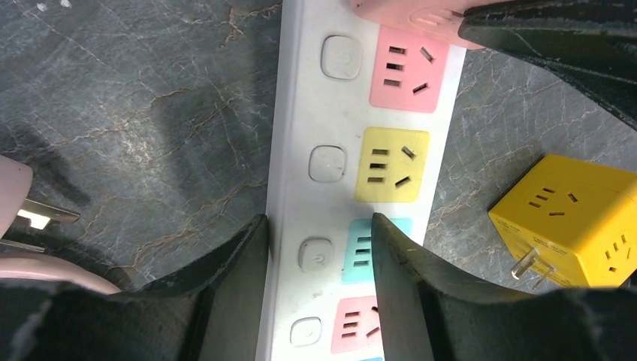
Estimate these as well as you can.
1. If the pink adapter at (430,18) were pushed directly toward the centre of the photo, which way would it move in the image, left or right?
Left
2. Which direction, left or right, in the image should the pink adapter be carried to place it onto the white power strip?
Left
